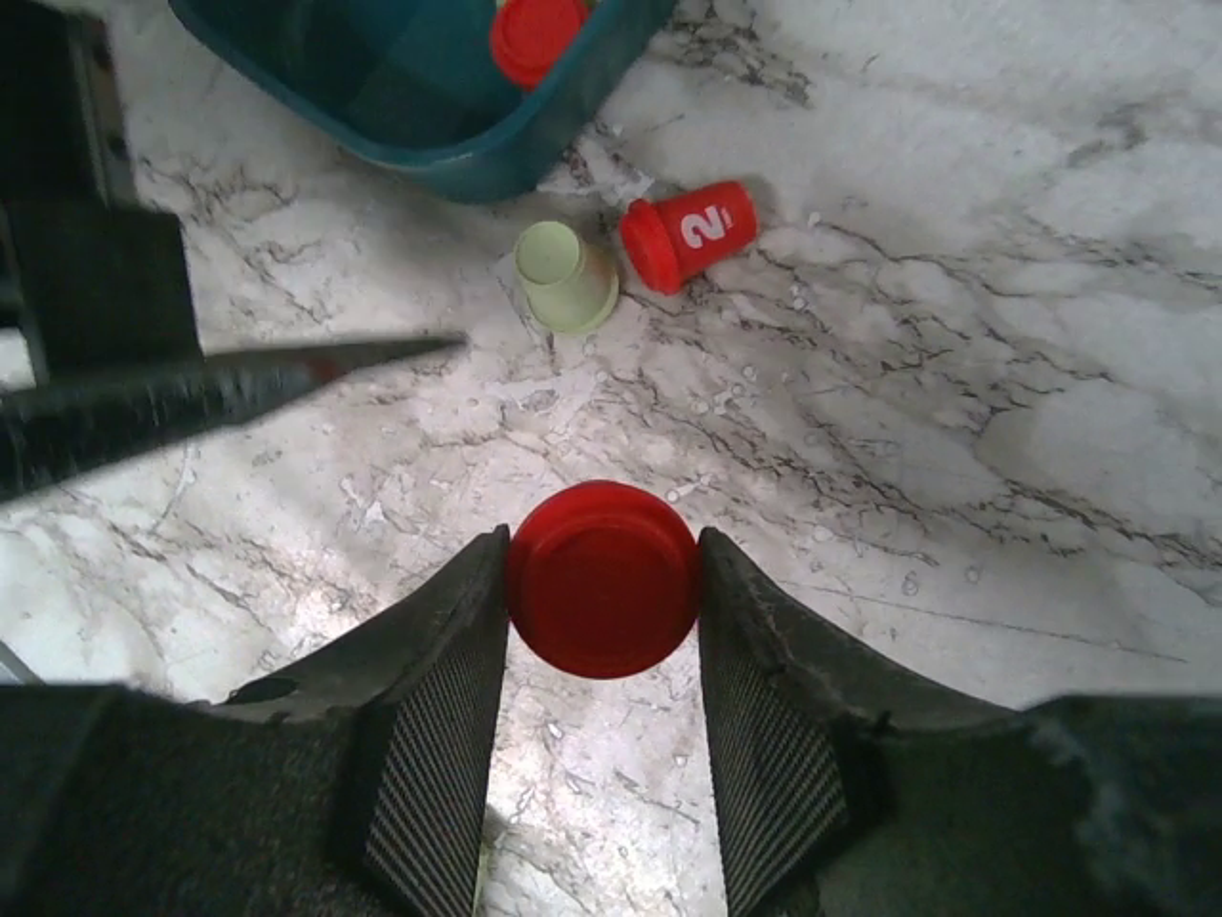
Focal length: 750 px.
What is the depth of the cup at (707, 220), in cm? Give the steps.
True size ≈ 4.7 cm
Endpoints: (631, 259), (749, 200)
Size in the image = √((749 - 631)² + (259 - 200)²) = 132 px
Depth = focal length × true size / size in the image = 750 × 4.7 / 132 = 26.7 cm
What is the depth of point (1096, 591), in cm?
26.4
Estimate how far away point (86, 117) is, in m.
0.181
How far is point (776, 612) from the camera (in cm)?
10.0
